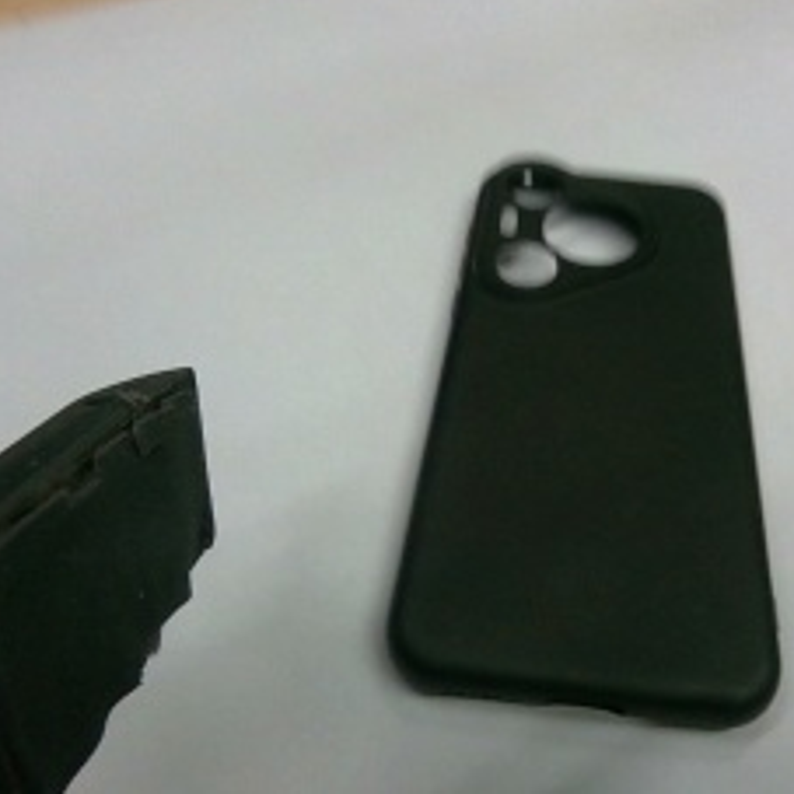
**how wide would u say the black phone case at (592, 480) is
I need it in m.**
Just about 0.076 m.

